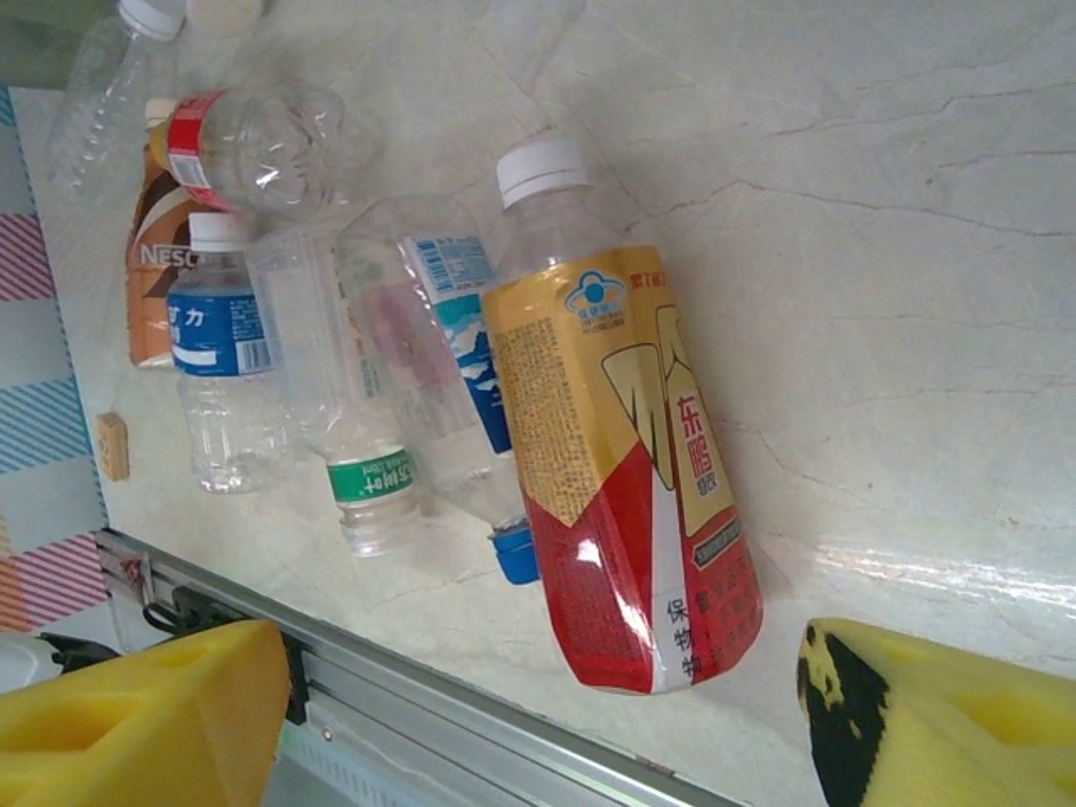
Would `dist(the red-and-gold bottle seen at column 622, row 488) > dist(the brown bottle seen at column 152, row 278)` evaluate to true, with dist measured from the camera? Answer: No
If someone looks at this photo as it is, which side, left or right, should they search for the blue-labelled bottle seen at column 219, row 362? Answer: Left
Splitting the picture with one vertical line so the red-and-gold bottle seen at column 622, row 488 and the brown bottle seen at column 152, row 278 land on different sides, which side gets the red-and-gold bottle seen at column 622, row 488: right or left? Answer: Right
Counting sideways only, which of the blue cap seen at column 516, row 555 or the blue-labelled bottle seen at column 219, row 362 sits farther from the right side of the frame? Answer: The blue-labelled bottle
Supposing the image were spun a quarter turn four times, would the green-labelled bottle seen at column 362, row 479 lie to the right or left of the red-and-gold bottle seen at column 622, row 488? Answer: Left
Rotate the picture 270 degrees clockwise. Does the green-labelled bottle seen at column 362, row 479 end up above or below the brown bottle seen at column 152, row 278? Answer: Above
